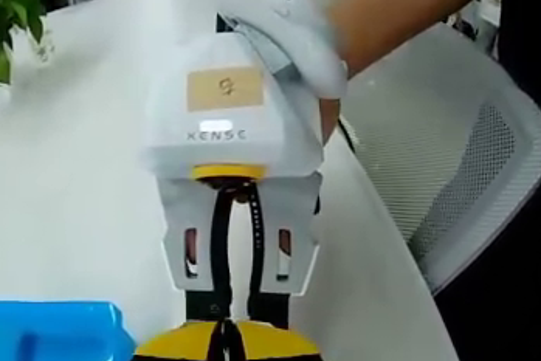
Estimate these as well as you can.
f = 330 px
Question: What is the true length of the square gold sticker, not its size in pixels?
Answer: Roughly 1.0 inches.

